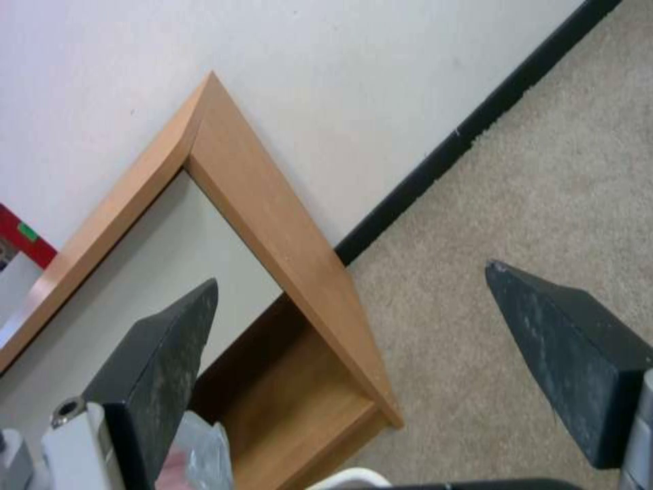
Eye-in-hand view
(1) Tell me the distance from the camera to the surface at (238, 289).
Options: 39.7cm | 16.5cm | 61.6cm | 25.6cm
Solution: 39.7cm
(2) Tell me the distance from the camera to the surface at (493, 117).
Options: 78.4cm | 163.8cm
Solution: 78.4cm
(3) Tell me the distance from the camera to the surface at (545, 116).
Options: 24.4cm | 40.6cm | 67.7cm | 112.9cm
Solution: 67.7cm
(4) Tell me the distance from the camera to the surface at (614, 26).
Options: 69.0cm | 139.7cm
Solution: 69.0cm
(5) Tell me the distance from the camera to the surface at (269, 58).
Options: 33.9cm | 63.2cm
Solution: 63.2cm
